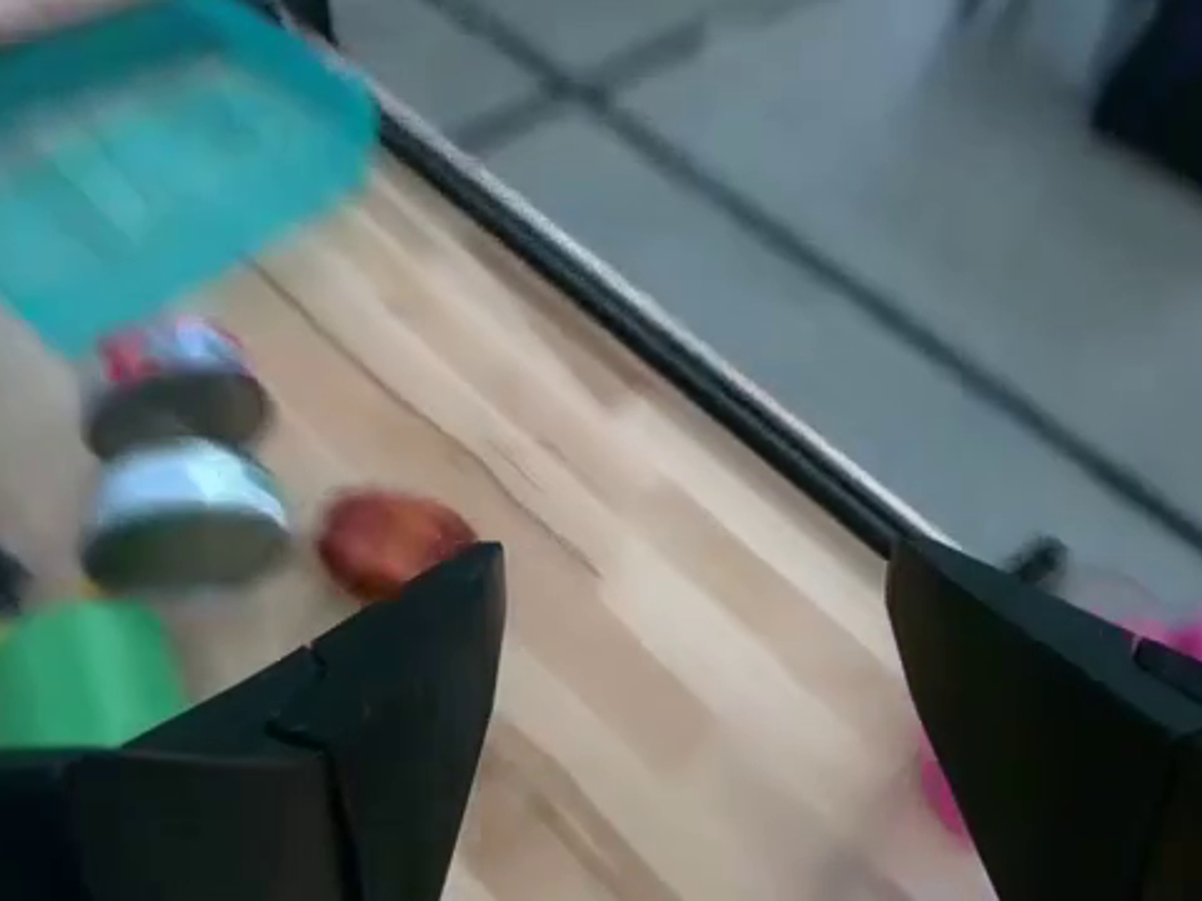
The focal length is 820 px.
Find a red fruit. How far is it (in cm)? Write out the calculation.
Location: (394, 541)
Endpoints: (328, 569), (435, 499)
Apparent size = sqrt((435 - 328)^2 + (569 - 499)^2) = 128 px
Real size ≈ 5.8 cm
Distance from the camera = focal length * real size / apparent size = 820 * 5.8 / 128 = 37.2 cm
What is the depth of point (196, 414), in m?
0.39
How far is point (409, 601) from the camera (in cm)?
8.4
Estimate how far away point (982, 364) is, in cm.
180.3
